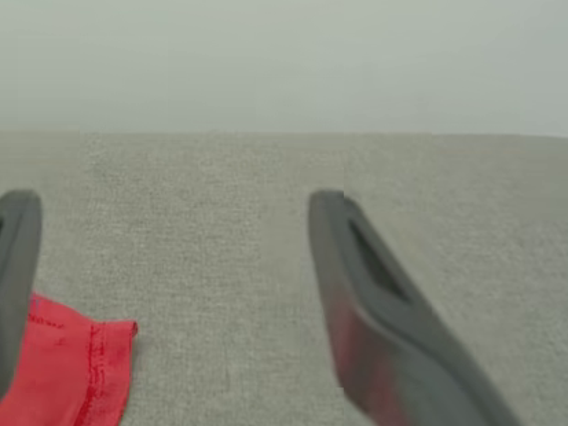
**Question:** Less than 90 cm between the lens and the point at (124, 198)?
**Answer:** Yes.

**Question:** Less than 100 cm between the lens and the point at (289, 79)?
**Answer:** Yes.

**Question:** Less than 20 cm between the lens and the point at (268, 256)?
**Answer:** No.

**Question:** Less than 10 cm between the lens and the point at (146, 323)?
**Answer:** No.

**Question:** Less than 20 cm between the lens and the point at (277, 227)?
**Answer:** No.

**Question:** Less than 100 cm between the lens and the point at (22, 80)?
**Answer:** Yes.

